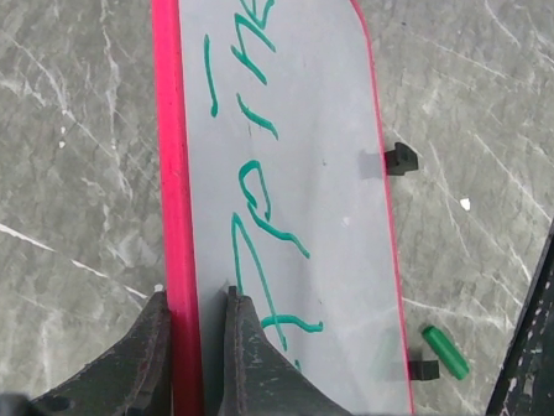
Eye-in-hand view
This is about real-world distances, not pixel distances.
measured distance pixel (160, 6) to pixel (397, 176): 30.4 centimeters.
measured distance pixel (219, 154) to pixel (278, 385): 8.1 centimeters.
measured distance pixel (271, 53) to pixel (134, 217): 19.6 centimeters.
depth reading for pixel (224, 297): 14.0 centimeters.
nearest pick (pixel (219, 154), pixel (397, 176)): Pixel (219, 154).
